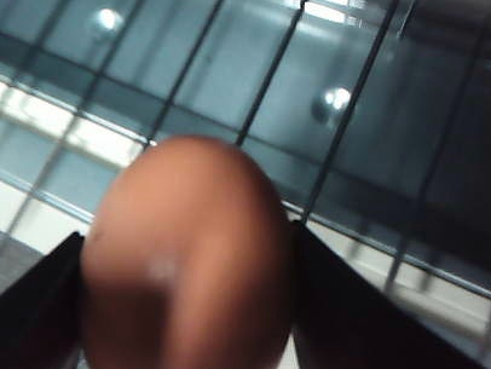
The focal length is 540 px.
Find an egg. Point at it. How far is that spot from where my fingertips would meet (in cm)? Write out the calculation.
Where the fingertips would meet: at (188, 244), depth ~ 12.3 cm
Egg: at (186, 257), depth ~ 9.2 cm
Forward = object depth - fingertip depth = 9.2 - 12.3 = -3.1 cm
Right of the fingertips ~ 0.0 cm
Down from the fingertips ~ -0.5 cm
Total distance = sqrt(forward**2 + right**2 + down**2) = sqrt((-3.1)**2 + 0.0**2 + (-0.5)**2) = 3.1 cm
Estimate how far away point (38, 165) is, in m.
0.213
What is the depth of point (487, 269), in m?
0.184
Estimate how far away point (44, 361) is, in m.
0.088
